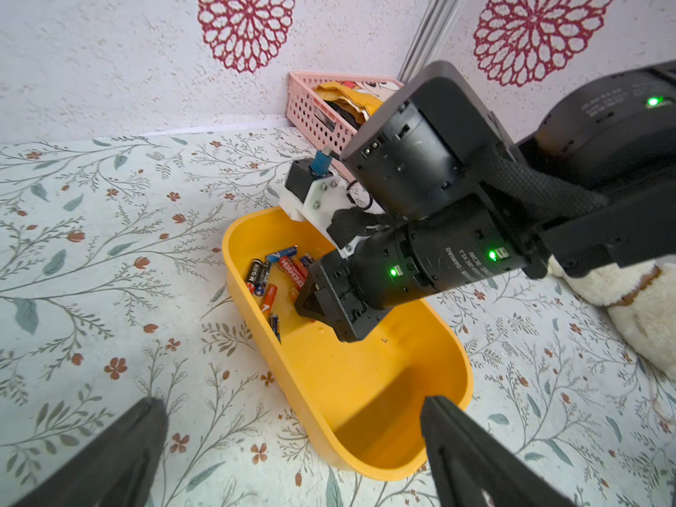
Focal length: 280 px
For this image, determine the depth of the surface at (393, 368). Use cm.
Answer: Approximately 31 centimeters.
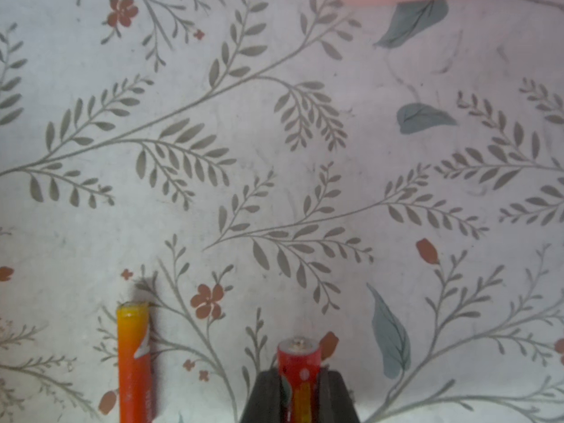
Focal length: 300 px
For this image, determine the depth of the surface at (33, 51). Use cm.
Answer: Approximately 13 centimeters.
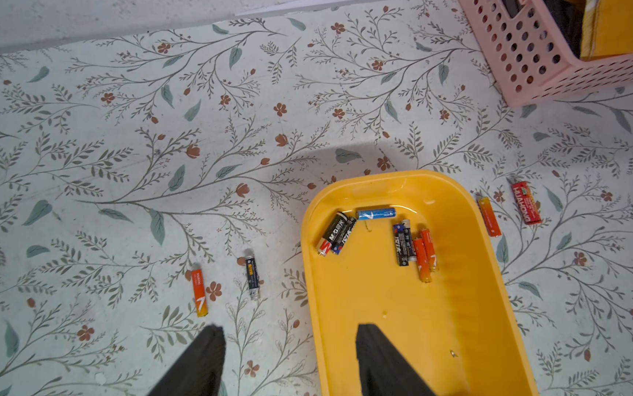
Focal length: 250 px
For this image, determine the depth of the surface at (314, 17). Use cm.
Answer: Approximately 34 centimeters.
